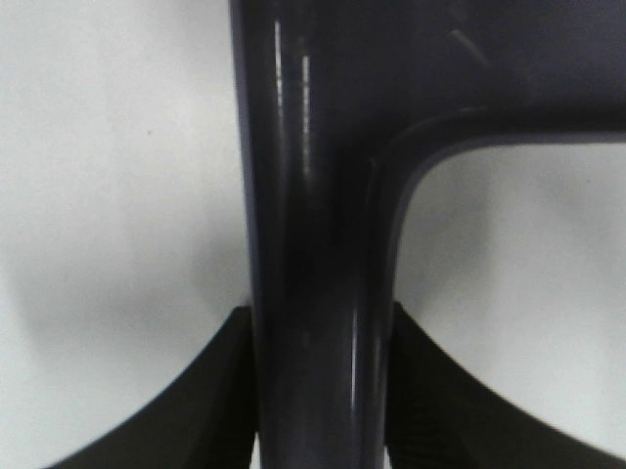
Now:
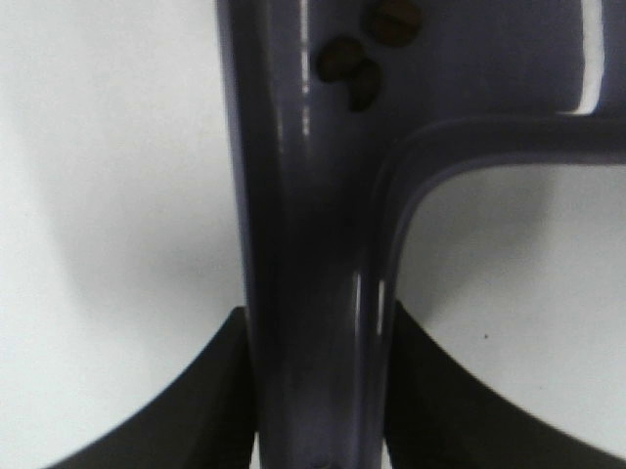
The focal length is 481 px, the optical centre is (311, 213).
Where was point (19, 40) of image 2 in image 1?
out of view
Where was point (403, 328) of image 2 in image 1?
on the gripper
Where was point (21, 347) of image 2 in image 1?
out of view
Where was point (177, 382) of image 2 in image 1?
on the gripper
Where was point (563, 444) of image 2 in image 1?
on the gripper
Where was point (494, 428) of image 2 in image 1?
on the gripper
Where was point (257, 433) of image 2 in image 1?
on the gripper
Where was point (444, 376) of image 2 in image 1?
on the gripper
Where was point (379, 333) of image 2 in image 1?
on the gripper
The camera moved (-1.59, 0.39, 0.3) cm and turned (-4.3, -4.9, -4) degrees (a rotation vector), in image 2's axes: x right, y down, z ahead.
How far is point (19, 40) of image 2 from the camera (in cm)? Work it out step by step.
In image 1: out of view, so can't triangulate
Estimated depth: about 10.4 cm
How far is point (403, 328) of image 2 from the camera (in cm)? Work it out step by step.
In image 1: it moves with the camera, so can't triangulate
Estimated depth: about 10.1 cm
